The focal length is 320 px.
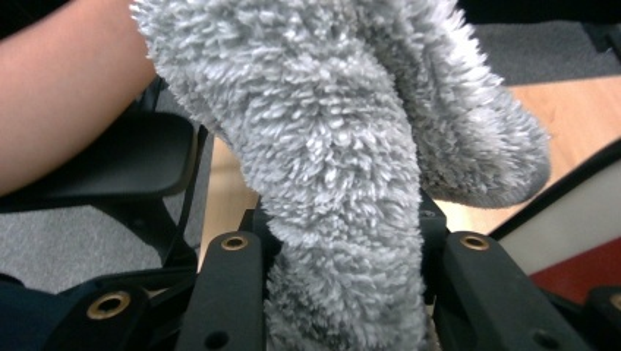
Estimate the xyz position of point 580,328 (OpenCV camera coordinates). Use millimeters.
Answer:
(51, 29, 59)

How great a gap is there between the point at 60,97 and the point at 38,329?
0.197m

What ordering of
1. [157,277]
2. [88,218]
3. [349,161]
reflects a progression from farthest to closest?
1. [88,218]
2. [157,277]
3. [349,161]

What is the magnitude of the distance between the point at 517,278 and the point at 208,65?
74mm

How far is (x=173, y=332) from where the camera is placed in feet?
0.205

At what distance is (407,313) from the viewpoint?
0.070 m

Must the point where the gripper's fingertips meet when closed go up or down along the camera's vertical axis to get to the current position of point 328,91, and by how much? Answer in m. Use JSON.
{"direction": "up", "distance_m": 0.024}

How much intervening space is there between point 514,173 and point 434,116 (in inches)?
1.23

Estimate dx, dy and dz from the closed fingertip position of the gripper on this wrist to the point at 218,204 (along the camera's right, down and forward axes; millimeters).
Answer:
(-114, 27, 257)

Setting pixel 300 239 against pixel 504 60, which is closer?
pixel 300 239

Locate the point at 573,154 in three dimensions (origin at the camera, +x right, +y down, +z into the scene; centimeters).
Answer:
(28.4, -2.3, 34.0)

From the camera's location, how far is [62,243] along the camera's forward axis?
107.3 centimetres

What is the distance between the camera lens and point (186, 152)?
0.910 ft

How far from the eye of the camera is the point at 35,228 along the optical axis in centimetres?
111.0

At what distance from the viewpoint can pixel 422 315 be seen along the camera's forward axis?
7.2cm

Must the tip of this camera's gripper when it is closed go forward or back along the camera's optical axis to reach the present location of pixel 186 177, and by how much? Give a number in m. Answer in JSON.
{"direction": "forward", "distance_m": 0.156}

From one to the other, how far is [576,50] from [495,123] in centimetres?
150.1

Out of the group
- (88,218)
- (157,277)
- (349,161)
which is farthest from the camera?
(88,218)

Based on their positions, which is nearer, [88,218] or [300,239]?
[300,239]

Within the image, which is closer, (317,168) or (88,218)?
(317,168)

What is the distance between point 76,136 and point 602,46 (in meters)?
1.597

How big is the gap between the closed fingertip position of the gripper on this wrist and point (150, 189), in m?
0.203

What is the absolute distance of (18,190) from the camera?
0.275 metres

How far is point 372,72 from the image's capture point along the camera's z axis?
0.067m

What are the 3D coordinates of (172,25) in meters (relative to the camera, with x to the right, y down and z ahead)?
(-0.028, -0.031, 0.065)

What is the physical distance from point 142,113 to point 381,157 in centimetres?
29.3

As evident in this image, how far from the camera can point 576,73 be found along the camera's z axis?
112.4cm
